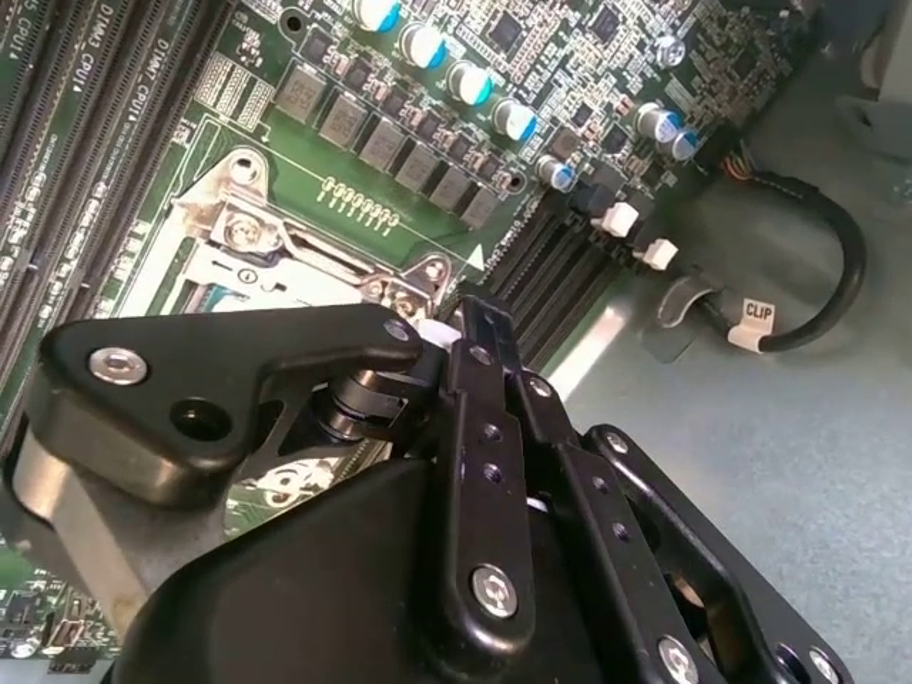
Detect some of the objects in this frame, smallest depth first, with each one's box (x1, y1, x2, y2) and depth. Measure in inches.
1. black memory slot: [0, 0, 171, 386]; 4.4 in
2. black memory slot: [63, 0, 237, 321]; 4.4 in
3. cylindrical capacitor: [400, 23, 446, 70]; 4.7 in
4. green motherboard: [0, 0, 807, 673]; 4.8 in
5. cylindrical capacitor: [447, 61, 493, 105]; 5.0 in
6. cylindrical capacitor: [492, 98, 537, 142]; 5.3 in
7. black cable: [700, 172, 868, 353]; 5.5 in
8. cylindrical capacitor: [656, 36, 687, 68]; 5.8 in
9. cylindrical capacitor: [537, 155, 576, 192]; 5.8 in
10. cylindrical capacitor: [636, 103, 683, 144]; 5.9 in
11. cylindrical capacitor: [658, 130, 700, 162]; 6.1 in

